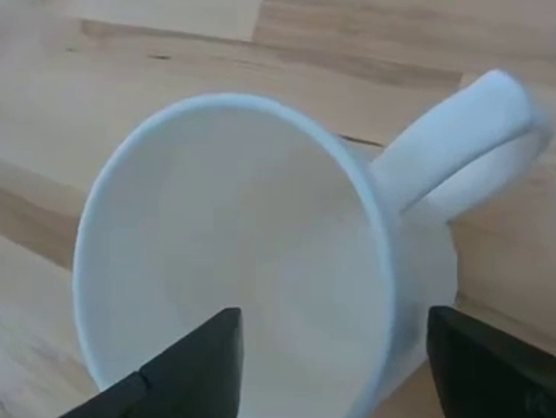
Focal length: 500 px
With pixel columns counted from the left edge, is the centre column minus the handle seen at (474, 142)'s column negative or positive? negative
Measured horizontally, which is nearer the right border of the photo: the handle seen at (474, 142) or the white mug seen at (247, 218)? the handle
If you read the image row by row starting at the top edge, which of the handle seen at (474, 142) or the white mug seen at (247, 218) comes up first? the handle
